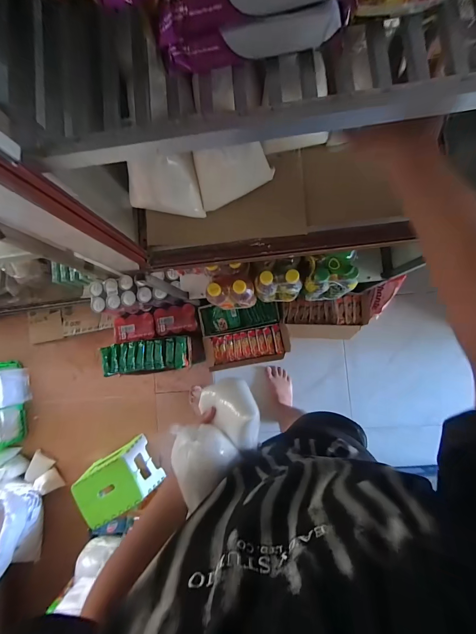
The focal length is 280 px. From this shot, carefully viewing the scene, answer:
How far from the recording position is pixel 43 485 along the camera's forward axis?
1370 millimetres

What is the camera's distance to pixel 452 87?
9.67 inches

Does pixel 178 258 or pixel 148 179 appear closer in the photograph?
pixel 148 179

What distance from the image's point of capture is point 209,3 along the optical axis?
20.7 cm

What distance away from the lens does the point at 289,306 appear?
120.1 centimetres

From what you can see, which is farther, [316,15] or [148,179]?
[148,179]

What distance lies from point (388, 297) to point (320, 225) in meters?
0.709

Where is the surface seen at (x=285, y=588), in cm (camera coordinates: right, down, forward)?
(3.7, 21.2, 21.9)

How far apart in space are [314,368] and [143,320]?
0.844 metres

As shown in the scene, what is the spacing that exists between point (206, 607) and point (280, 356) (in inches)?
34.54

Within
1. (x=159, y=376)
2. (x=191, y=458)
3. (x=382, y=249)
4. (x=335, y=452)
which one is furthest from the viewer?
(x=159, y=376)

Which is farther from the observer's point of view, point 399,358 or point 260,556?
point 399,358

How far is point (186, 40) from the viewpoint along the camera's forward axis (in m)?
0.235

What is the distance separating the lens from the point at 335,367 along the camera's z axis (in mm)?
1368

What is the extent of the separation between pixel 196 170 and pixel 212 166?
29 mm

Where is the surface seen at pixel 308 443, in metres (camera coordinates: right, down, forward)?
(0.145, 0.260, 0.578)

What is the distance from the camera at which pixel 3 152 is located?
23.1 cm

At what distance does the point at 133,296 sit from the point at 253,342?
0.477m

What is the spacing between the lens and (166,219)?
0.549 meters

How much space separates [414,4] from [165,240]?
44.2 centimetres

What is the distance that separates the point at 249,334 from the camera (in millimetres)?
1104

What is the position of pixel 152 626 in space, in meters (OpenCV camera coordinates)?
(-0.067, 0.243, 0.220)

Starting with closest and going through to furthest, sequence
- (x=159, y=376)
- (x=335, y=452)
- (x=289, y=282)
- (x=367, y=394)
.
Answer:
(x=335, y=452) < (x=289, y=282) < (x=367, y=394) < (x=159, y=376)
